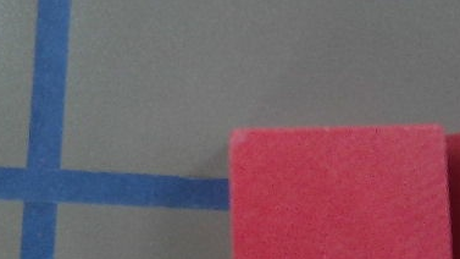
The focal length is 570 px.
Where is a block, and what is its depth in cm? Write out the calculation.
Position in the image: (341, 214)
Edge pixels: (233, 241), (449, 235)
Apparent size = sqrt((449 - 233)^2 + (241 - 235)^2) = 216 px
Physical size ≈ 4.8 cm
Distance from the camera = focal length * physical size / apparent size = 570 * 4.8 / 216 = 12.7 cm
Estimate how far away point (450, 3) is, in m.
0.181
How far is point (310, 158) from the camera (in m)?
0.126
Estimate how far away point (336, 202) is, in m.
0.126
